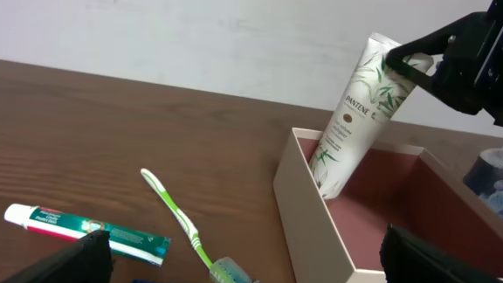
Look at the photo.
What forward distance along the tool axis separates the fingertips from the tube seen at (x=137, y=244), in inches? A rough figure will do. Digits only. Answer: 5
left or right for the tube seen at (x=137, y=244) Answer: left
